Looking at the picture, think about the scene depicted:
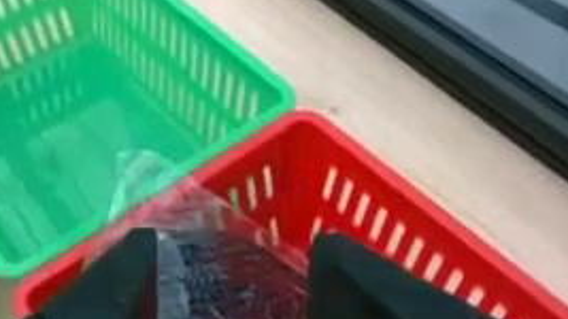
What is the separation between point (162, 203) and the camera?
203 mm

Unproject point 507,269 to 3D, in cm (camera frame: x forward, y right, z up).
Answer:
(20.0, 5.9, -2.9)

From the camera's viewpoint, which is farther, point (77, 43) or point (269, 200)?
point (77, 43)

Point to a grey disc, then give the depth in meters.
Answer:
[213,286], 0.190 meters

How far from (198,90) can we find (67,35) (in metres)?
0.09

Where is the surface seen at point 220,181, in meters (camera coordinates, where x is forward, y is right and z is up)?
(0.214, -0.020, -0.007)

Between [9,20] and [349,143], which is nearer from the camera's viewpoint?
[349,143]

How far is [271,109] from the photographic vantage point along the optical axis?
0.740 ft

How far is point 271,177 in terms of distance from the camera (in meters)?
0.23

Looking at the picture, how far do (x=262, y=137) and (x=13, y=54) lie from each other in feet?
0.50

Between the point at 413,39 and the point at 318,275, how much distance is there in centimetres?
23.8

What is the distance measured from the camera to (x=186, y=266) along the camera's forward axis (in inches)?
7.53

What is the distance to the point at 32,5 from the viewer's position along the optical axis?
0.30 meters

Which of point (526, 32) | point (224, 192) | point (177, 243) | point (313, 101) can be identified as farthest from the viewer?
point (526, 32)

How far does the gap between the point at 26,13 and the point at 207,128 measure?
0.347 ft

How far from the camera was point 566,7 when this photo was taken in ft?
5.88

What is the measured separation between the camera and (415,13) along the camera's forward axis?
32.4 cm

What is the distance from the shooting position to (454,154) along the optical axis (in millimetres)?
296
